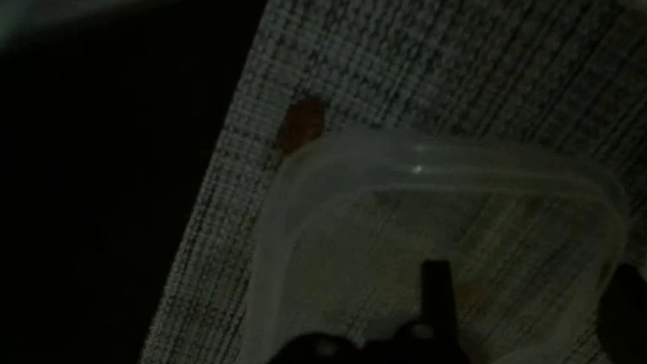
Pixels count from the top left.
Need to know the nearer one: point (585,30) or point (278,160).
(A) point (278,160)
(B) point (585,30)
(B) point (585,30)
How far into the scene is point (562,208), counting from the camera?
(A) 40.3 cm
(B) 17.2 cm
(C) 11.2 cm
(D) 26.3 cm
(B) 17.2 cm
How far would I have to move to get from point (337,172) to point (232,79) in a straight line?
(A) 2.3 cm
(B) 3.6 cm
(B) 3.6 cm
Where along the depth axis is point (509,266), counting from the camera?
(A) 18.7 cm
(B) 9.5 cm
(A) 18.7 cm
What's the depth of point (337,172) in this frame?
(A) 17.6 cm
(B) 30.8 cm
(A) 17.6 cm
